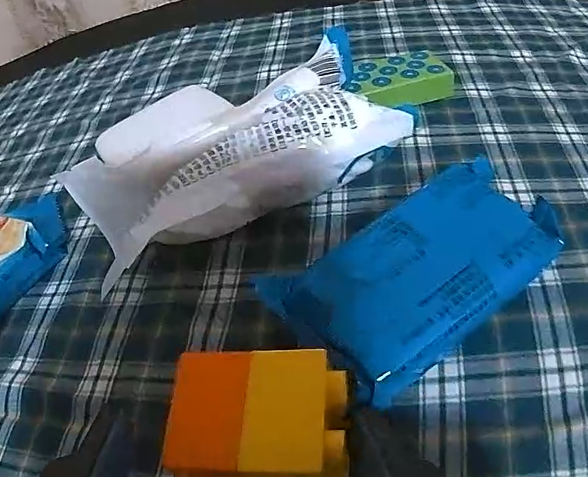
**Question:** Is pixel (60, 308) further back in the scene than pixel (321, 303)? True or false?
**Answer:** True.

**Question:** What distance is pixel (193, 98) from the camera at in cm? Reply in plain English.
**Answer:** Its depth is about 21.5 cm.

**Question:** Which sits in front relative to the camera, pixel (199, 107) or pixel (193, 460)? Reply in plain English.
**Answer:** The nearer one is pixel (193, 460).

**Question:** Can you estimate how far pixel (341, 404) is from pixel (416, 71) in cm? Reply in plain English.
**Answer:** I get 17.5 cm.

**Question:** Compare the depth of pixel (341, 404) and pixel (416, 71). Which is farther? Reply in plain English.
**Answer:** It's pixel (416, 71).

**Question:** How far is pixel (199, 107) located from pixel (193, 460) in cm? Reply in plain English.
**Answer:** Roughly 15.6 cm.

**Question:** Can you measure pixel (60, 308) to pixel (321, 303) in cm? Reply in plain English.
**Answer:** Just about 11.3 cm.

